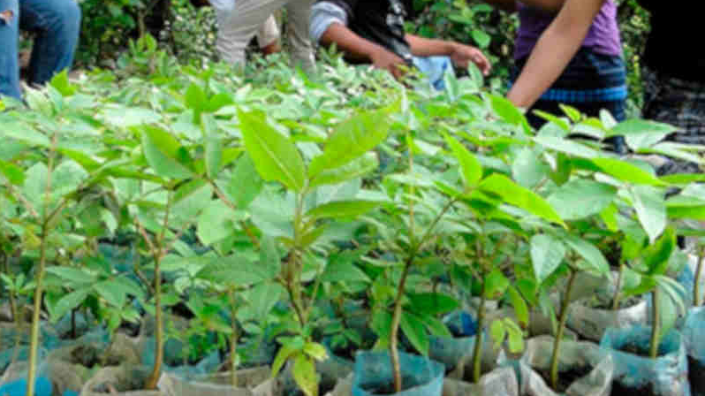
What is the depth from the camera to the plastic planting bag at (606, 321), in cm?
148.9
